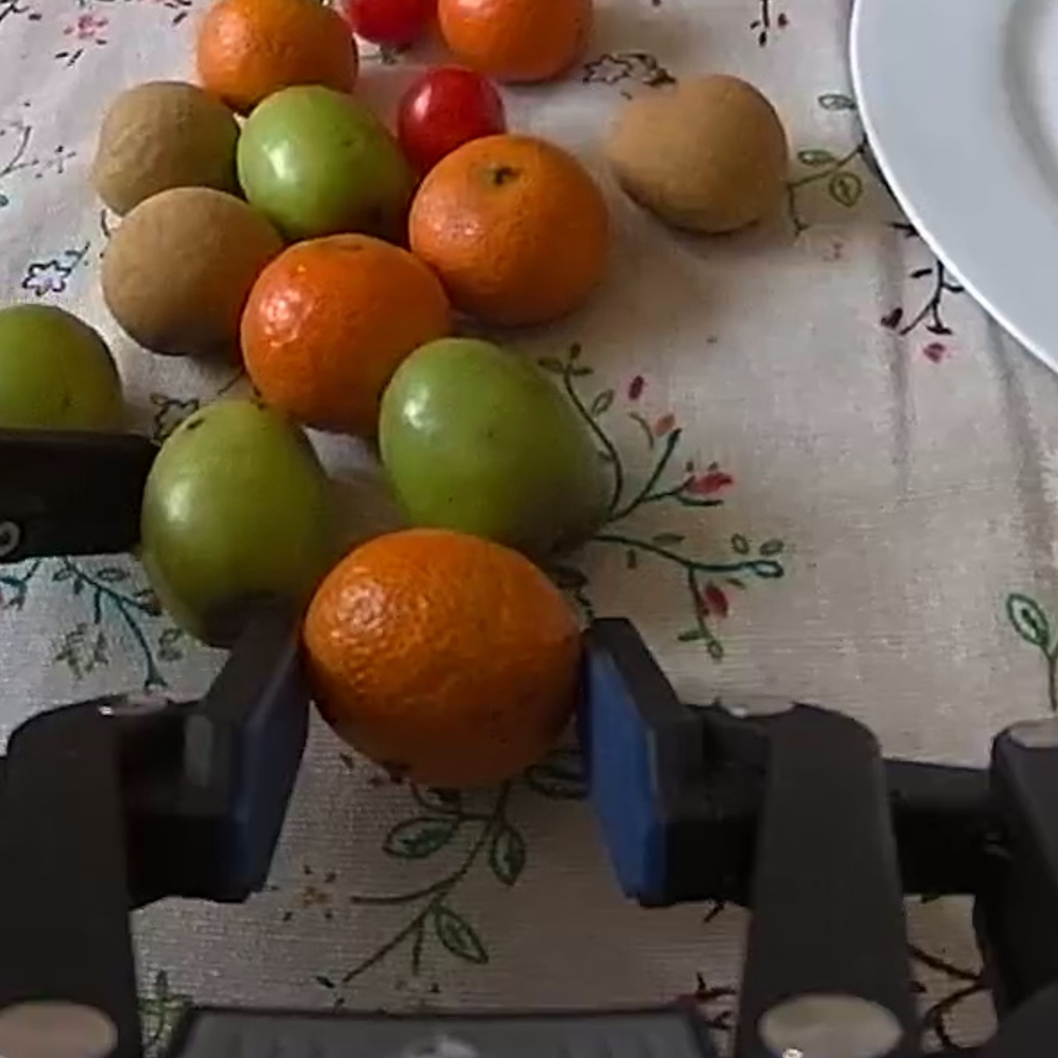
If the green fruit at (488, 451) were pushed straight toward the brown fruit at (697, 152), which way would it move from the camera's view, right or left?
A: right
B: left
A: right
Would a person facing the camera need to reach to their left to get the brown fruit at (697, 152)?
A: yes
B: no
A: yes
